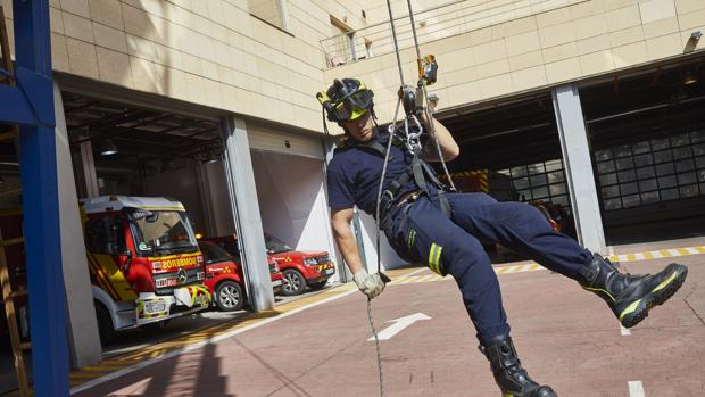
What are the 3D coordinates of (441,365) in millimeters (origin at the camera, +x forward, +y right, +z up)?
(6535, 917, -1718)

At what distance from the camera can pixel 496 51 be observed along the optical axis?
1764cm

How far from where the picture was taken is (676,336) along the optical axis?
6.49 metres

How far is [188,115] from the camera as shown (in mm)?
14070

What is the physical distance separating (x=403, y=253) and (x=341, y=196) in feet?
2.19

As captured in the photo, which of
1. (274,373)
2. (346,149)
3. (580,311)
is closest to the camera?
(346,149)

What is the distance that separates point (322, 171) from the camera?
20750mm

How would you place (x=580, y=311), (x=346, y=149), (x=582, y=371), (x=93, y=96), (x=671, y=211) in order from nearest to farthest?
(x=346, y=149)
(x=582, y=371)
(x=580, y=311)
(x=93, y=96)
(x=671, y=211)

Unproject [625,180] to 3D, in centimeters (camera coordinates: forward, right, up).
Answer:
(3225, 1387, 92)

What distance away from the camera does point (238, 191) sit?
1516 centimetres

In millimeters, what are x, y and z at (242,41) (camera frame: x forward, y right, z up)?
(15656, -2702, 3863)

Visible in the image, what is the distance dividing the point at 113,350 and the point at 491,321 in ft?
32.5

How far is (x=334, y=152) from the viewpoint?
4387 mm

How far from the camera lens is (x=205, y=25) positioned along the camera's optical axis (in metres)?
14.2

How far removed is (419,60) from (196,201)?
60.5 ft

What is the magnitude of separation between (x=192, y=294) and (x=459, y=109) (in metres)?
10.0

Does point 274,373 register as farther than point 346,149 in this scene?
Yes

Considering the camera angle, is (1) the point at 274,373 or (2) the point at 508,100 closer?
(1) the point at 274,373

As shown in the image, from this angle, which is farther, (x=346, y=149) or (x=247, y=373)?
(x=247, y=373)

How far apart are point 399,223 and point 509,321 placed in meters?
5.51

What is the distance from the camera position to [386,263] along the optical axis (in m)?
23.0

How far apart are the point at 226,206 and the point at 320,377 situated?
1634 centimetres

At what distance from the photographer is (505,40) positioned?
57.6 feet
